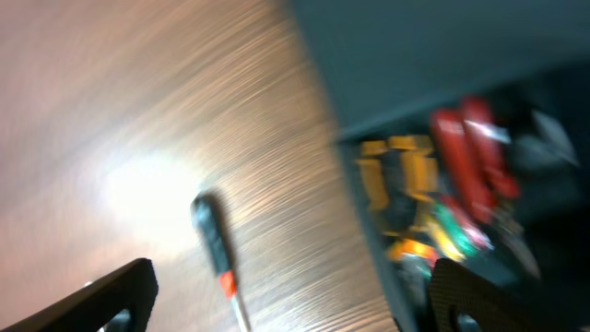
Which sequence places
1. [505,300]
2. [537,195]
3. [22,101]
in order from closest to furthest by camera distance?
[505,300] < [537,195] < [22,101]

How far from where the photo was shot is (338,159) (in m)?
0.280

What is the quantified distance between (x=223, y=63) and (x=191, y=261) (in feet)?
0.638

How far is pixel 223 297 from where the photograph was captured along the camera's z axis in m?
0.295

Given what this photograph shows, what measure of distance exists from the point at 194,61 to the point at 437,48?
22.4 cm

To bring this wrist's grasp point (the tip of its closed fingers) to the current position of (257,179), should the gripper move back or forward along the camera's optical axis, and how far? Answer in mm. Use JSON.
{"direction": "forward", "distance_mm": 191}

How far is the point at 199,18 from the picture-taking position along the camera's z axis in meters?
0.280

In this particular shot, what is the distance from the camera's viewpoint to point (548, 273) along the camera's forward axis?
26.9 cm

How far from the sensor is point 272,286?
0.291 m

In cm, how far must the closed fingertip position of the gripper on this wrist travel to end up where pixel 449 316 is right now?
4.7

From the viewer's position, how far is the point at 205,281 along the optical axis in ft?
0.967

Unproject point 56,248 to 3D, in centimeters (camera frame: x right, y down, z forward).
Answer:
(-24.3, 8.3, 30.1)

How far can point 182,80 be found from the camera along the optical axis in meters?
0.284

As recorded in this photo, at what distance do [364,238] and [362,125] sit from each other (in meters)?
0.106

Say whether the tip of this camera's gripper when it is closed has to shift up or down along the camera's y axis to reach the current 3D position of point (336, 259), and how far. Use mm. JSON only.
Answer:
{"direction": "down", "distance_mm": 55}

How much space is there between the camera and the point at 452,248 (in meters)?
0.267

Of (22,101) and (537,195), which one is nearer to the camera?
(537,195)

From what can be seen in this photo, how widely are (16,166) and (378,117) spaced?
0.361 meters

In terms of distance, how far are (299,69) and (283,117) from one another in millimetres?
47

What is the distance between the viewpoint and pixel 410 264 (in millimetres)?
269

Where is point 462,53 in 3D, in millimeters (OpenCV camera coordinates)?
(150, -103, 267)

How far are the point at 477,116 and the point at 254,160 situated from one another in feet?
0.678

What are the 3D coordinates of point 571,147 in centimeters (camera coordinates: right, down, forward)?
(24.6, -1.8, 26.5)

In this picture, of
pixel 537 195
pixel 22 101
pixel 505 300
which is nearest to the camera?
pixel 505 300

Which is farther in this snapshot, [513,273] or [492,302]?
[513,273]

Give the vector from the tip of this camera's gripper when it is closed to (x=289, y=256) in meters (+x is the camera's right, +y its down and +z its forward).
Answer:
(-0.004, 0.053, 0.193)

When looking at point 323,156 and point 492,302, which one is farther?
point 323,156
